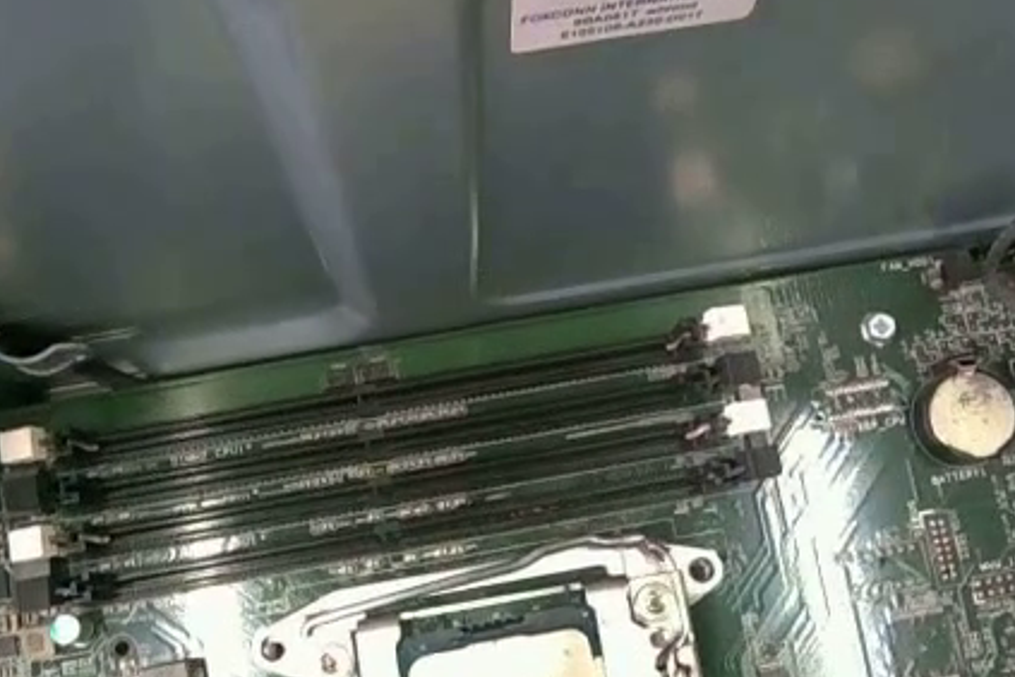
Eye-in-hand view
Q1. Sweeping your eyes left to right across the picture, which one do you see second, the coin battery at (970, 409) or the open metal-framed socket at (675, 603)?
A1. the coin battery

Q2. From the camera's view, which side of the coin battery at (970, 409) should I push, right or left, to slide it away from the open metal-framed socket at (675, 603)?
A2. left

